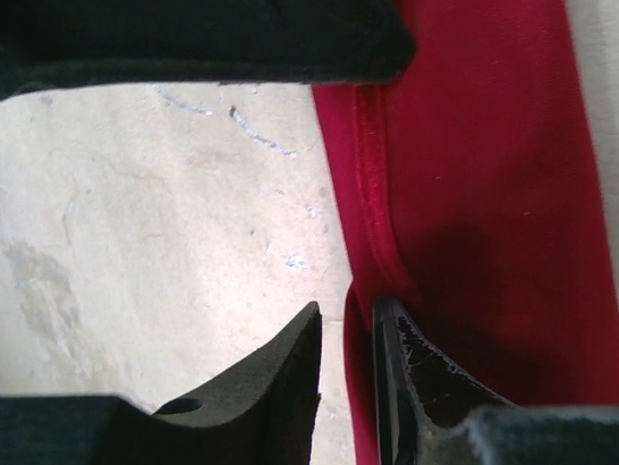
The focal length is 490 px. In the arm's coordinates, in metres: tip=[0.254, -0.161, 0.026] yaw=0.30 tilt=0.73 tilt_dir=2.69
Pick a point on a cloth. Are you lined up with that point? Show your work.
Cloth: pixel (461, 149)
Going straight down, the gripper lands at: (363, 302)
Offset right in the picture ~ 0.027 m
Offset up in the picture ~ 0.051 m
Picture right, in the arm's axes = (cos(yaw), sin(yaw)) = (cos(0.30), sin(0.30)) = (0.955, 0.296)
Picture up, in the arm's axes = (-sin(yaw), cos(yaw)) = (-0.296, 0.955)
Move = offset right * picture right + offset up * picture up = 0.027 * (0.955, 0.296) + 0.051 * (-0.296, 0.955) = (0.011, 0.057) m
New position = tip + move = (0.254, -0.161) + (0.011, 0.057) = (0.265, -0.104) m
Length of the move = sqrt(0.011**2 + 0.057**2) = 0.058 m
Lined up (within 0.02 m)? 0.058 >= 0.02, so no
